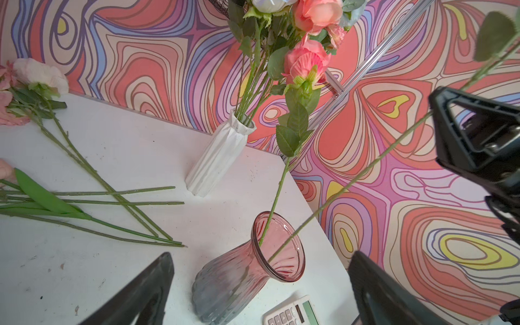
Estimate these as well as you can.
Pushing the pink flower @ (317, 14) to the white vase moves it, in depth from the camera, farther
To line up with the pink flower, the gripper should sidestep right.
With respect to the pink flower, the white vase is positioned to the left in the frame.
